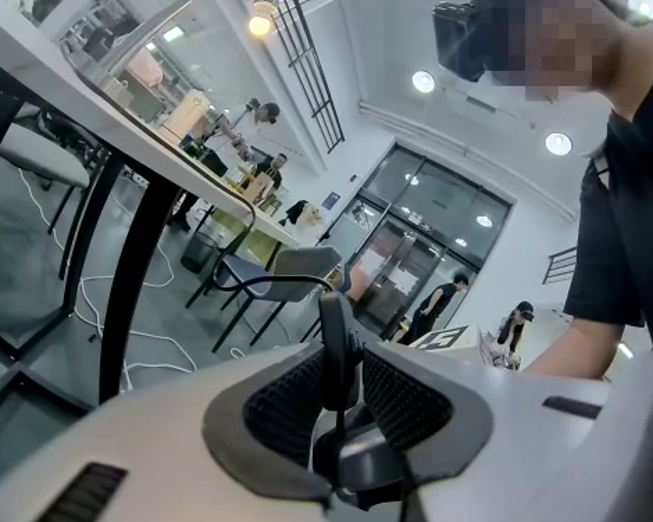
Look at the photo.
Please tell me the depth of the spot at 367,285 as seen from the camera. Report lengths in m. Around 4.635 meters.
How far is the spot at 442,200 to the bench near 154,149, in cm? 546.0 centimeters or so.
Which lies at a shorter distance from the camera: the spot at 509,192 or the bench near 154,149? Should be the bench near 154,149.
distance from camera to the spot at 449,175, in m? Looks like 4.579 meters.
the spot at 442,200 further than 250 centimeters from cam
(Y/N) Y.
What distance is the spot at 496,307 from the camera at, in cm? 348.5 centimeters.
